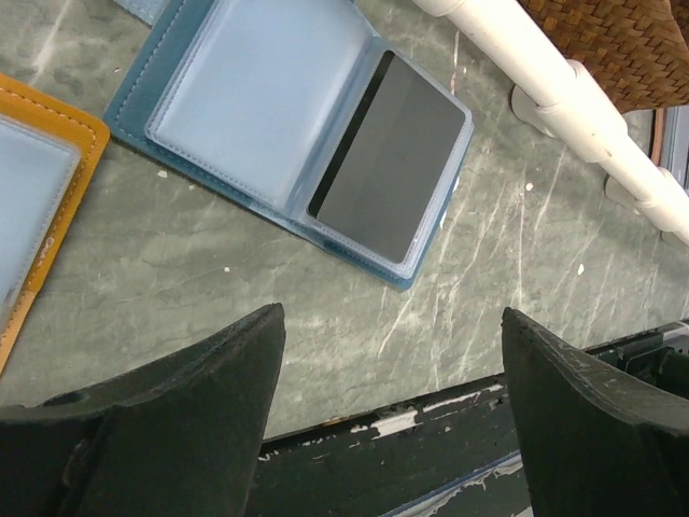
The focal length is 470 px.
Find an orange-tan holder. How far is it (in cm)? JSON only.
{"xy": [65, 124], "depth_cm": 14.0}
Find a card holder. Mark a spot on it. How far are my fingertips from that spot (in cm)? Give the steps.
Where the fingertips would meet: pixel (391, 316), depth ≈ 14.9 cm
Card holder: pixel (247, 96), depth ≈ 17.5 cm
Forward = object depth − fingertip depth = 17.5 − 14.9 = 2.6 cm
Right of the fingertips ≈ -5.6 cm
Down from the fingertips ≈ -8.0 cm
Total distance = √(forward² + right² + down²) = √(2.6² + (-5.6)² + (-8.0)²) = 10.1 cm
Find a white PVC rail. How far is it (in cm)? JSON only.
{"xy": [591, 120], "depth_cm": 25.5}
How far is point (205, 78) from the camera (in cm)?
16.3
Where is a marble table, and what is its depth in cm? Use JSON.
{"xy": [516, 268], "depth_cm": 32.9}
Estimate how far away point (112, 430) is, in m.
0.064
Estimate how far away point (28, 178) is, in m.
0.131
